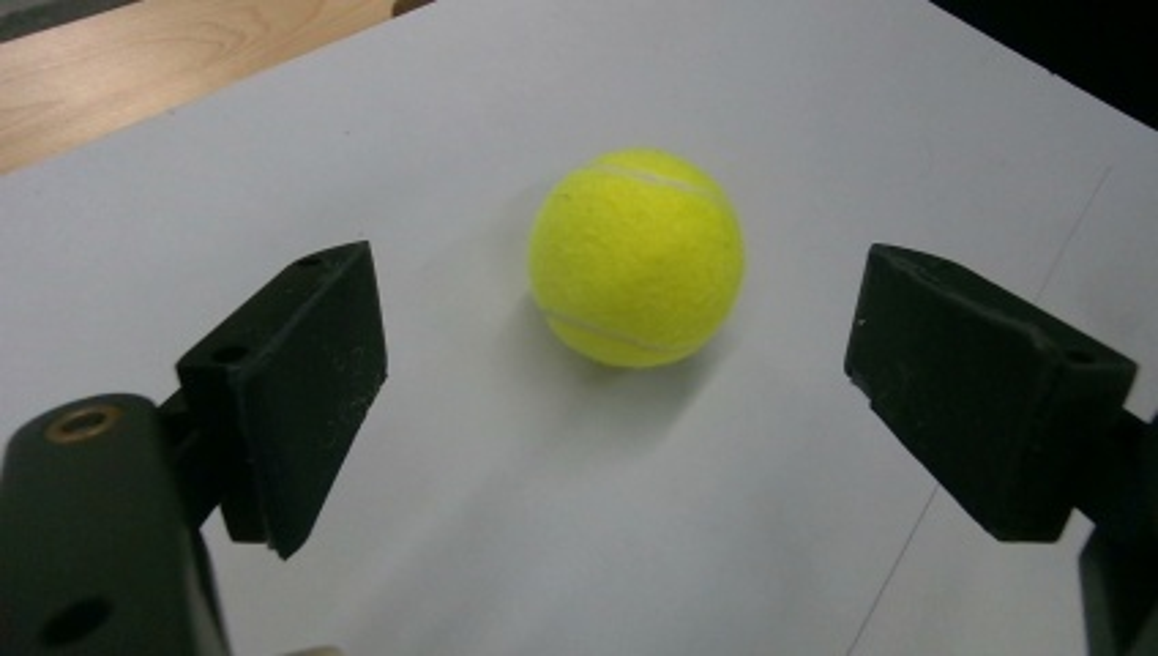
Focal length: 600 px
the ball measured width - 61mm
